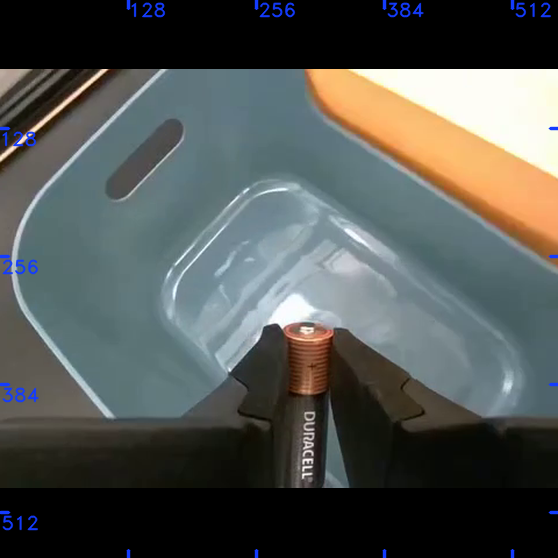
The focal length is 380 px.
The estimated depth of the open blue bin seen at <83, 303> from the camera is 8.6 inches.
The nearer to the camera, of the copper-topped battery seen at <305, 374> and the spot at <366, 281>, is the copper-topped battery seen at <305, 374>.
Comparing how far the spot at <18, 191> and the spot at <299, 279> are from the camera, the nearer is the spot at <299, 279>.
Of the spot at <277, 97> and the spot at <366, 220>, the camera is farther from the spot at <366, 220>.
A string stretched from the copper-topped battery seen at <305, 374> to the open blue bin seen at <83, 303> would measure 6.8 inches.
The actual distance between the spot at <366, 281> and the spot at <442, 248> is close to 2.3 inches.
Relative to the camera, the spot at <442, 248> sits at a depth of 10.1 inches.
